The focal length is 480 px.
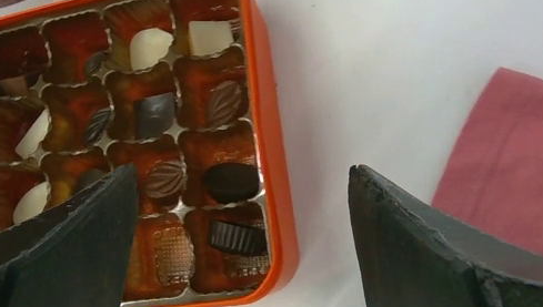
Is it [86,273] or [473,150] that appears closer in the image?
[86,273]

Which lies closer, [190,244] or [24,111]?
[190,244]

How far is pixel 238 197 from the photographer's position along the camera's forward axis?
27.4 centimetres

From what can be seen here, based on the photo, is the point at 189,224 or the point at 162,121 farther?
the point at 162,121

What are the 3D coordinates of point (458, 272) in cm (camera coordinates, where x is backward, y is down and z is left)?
(-7.5, 1.8, -2.8)

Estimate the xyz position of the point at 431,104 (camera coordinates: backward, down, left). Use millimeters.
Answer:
(-283, -29, -93)

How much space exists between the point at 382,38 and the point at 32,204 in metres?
0.241

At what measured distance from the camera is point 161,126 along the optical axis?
0.289 meters

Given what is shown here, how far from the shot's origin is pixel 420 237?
0.299ft

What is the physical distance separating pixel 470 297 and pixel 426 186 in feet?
0.696

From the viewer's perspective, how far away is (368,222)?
127 mm

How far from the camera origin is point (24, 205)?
296mm

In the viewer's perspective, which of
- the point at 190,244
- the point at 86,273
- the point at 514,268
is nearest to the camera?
the point at 514,268

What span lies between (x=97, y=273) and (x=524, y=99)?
0.245 meters

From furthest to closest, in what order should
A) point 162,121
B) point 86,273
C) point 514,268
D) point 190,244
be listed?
point 162,121
point 190,244
point 86,273
point 514,268

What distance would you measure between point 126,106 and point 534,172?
9.23 inches

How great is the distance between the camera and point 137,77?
284 mm

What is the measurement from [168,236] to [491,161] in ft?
0.615

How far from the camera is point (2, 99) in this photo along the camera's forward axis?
0.291 metres

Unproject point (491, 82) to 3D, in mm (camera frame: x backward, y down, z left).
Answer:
(-270, -40, -121)

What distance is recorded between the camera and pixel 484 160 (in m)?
0.269

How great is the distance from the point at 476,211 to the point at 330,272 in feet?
0.282

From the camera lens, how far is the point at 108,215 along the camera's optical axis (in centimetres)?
11.4
